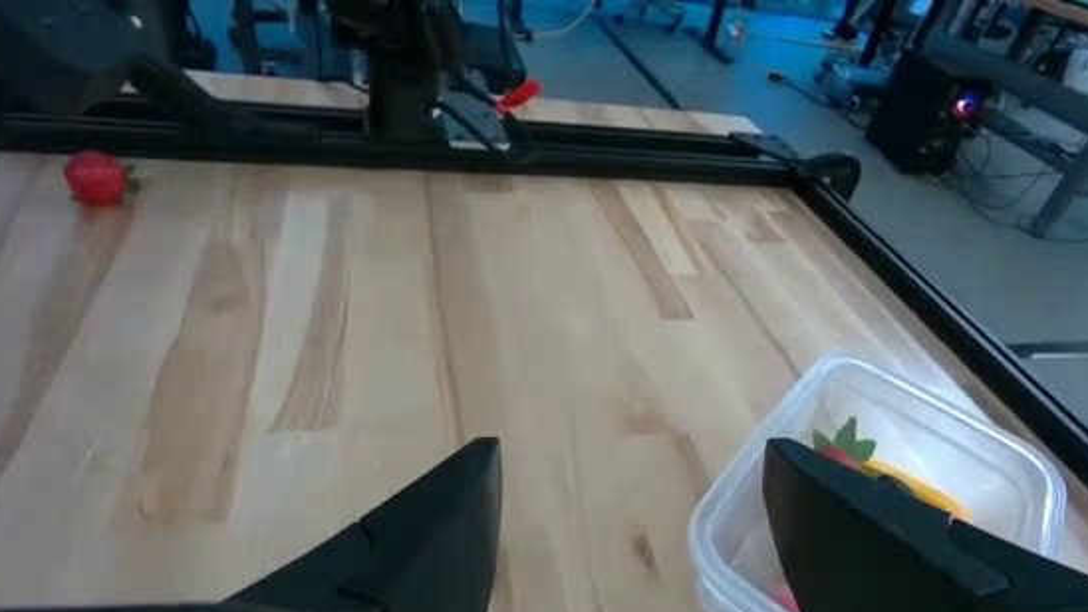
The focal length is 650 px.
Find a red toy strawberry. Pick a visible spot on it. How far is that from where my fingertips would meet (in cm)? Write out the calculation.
Where the fingertips would meet: pixel (650, 462), depth ≈ 10.9 cm
Red toy strawberry: pixel (100, 177), depth ≈ 40.5 cm
Forward = object depth - fingertip depth = 40.5 - 10.9 = 29.6 cm
Right of the fingertips ≈ -32.0 cm
Down from the fingertips ≈ -12.9 cm
Distance = sqrt(forward^2 + right^2 + down^2) = sqrt(29.6^2 + (-32.0)^2 + (-12.9)^2) = 45.5 cm
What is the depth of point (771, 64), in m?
4.105
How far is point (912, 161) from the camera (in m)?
3.207
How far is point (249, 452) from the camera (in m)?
0.291
